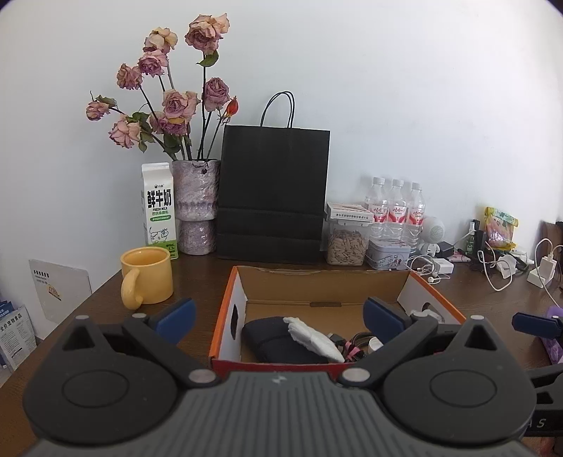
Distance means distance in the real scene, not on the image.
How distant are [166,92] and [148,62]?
8.2 centimetres

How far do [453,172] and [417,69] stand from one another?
347mm

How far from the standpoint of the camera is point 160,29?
39.2 centimetres

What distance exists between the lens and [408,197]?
695 millimetres

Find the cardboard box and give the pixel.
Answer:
[318,292]

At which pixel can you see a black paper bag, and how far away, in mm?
(272, 194), 613 mm

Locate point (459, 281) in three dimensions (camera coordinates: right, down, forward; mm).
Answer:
(472, 123, 567)

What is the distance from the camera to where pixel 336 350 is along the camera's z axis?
0.861 ft

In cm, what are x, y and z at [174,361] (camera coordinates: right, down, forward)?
(-3.0, 3.6, 6.4)

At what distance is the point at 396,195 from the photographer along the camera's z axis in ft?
2.28

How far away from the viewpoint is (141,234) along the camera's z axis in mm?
749

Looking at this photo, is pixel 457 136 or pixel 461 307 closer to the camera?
pixel 461 307

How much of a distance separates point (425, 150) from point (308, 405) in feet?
2.70

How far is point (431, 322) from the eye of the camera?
83 millimetres

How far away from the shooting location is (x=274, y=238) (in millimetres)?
637

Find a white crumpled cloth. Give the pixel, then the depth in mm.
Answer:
(311, 338), 270 mm

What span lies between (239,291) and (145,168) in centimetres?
37.2

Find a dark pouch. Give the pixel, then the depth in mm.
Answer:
(271,340), 305 mm

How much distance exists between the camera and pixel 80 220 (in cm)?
73.7

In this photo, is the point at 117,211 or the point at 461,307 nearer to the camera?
the point at 461,307

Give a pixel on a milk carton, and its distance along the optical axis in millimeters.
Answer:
(158, 208), 561 millimeters

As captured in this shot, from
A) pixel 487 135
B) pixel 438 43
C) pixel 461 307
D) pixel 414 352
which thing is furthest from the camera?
pixel 487 135

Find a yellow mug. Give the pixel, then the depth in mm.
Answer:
(149, 278), 400 mm
